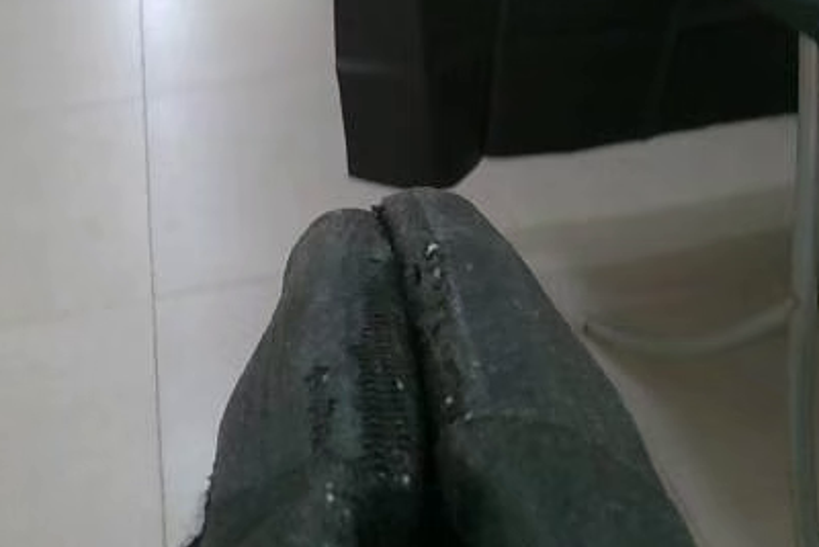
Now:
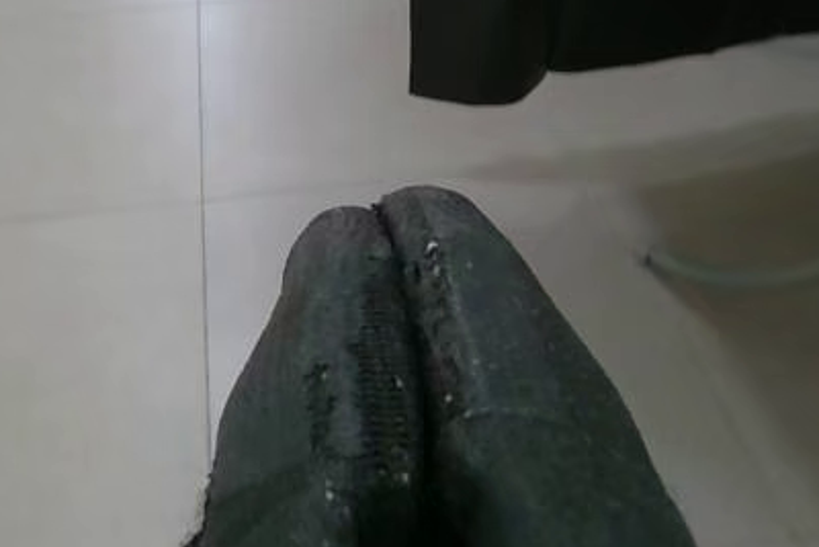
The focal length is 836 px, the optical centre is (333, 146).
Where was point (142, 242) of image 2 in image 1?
[93, 345]
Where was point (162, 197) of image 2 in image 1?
[113, 297]
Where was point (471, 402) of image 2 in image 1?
on the gripper
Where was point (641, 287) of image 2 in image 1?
hidden
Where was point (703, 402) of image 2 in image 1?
hidden
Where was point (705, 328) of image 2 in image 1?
[643, 394]
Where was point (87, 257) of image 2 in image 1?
[38, 363]
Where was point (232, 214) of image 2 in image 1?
[182, 309]
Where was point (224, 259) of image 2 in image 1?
[175, 356]
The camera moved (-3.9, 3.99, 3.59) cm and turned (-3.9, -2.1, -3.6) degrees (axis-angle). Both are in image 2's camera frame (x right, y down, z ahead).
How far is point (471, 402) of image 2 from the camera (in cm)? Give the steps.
Same point in image 1: it moves with the camera, so can't triangulate
Depth by eye ≈ 6.2 cm
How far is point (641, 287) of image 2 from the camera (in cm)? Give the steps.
Same point in image 1: hidden, so can't triangulate
Depth by eye ≈ 96.0 cm
